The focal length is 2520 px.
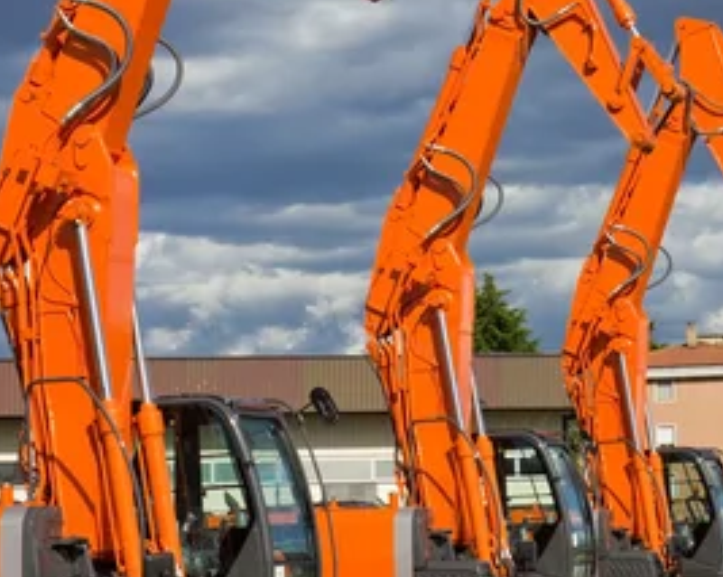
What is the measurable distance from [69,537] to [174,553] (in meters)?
0.69

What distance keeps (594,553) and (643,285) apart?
6059 mm

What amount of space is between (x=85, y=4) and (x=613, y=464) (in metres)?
13.4

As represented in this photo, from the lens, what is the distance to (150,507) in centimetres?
1643

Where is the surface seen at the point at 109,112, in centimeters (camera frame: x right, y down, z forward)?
(-171, -120, 1717)

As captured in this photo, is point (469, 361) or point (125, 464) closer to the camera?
point (125, 464)

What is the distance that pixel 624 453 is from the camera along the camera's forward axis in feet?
95.1

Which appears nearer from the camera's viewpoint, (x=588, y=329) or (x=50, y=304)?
(x=50, y=304)

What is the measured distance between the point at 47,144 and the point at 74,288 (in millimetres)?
1018

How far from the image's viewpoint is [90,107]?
17.1 m

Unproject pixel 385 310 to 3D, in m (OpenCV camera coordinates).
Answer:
(0.23, 0.20, 23.89)

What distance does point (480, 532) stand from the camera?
2314 cm

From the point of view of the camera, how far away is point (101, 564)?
16.4 m

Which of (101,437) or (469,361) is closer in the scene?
(101,437)

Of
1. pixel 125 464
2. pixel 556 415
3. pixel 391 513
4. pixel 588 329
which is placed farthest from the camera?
pixel 556 415

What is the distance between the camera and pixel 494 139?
24.8 meters

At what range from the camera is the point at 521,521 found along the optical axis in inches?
948

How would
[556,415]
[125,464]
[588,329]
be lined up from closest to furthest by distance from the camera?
1. [125,464]
2. [588,329]
3. [556,415]

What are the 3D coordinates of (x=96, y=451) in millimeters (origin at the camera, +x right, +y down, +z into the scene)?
(-1737, 1063, 16621)

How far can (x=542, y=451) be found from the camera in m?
24.2

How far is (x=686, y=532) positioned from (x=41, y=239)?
1436 cm

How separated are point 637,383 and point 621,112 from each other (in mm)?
3854

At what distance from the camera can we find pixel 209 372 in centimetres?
6397
